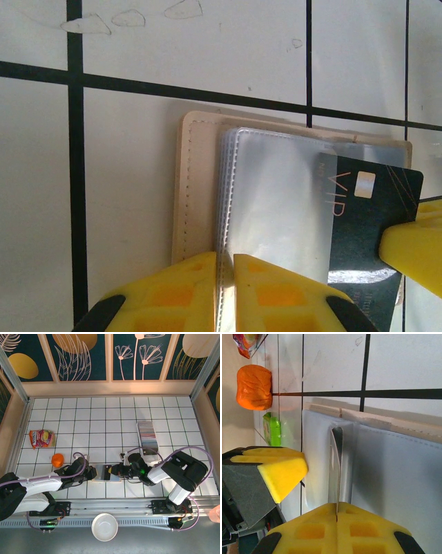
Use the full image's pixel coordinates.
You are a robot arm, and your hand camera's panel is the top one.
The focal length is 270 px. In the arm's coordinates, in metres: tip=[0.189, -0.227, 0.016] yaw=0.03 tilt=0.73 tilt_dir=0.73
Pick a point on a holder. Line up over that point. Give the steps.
Holder: at (197, 186)
Going straight down, the gripper lands at: (208, 259)
Offset right in the image ≈ -0.006 m
Offset up in the image ≈ 0.027 m
Image right, in the arm's axes = (cos(yaw), sin(yaw)) = (cos(0.03), sin(0.03)) = (1.000, 0.030)
Image up, in the arm's axes = (-sin(yaw), cos(yaw)) = (-0.030, 1.000)
Move = offset right · image right + offset up · image up = -0.006 · (1.000, 0.030) + 0.027 · (-0.030, 1.000) = (-0.007, 0.027) m
Target = tip + move = (0.189, -0.227) + (-0.007, 0.027) = (0.182, -0.200) m
Length of the move = √((-0.007)² + 0.027²) = 0.028 m
Lined up before the move (within 0.02 m)? 0.028 ≥ 0.02, so no
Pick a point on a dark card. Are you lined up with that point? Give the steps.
Dark card: at (373, 200)
Going straight down, the gripper lands at: (208, 259)
Offset right in the image ≈ 0.070 m
Offset up in the image ≈ 0.019 m
Image right, in the arm's axes = (cos(yaw), sin(yaw)) = (cos(0.03), sin(0.03)) = (1.000, 0.030)
Image up, in the arm's axes = (-sin(yaw), cos(yaw)) = (-0.030, 1.000)
Move = offset right · image right + offset up · image up = 0.070 · (1.000, 0.030) + 0.019 · (-0.030, 1.000) = (0.069, 0.021) m
Target = tip + move = (0.189, -0.227) + (0.069, 0.021) = (0.258, -0.206) m
Length of the move = √(0.069² + 0.021²) = 0.072 m
Lined up (within 0.02 m)? 0.072 ≥ 0.02, so no
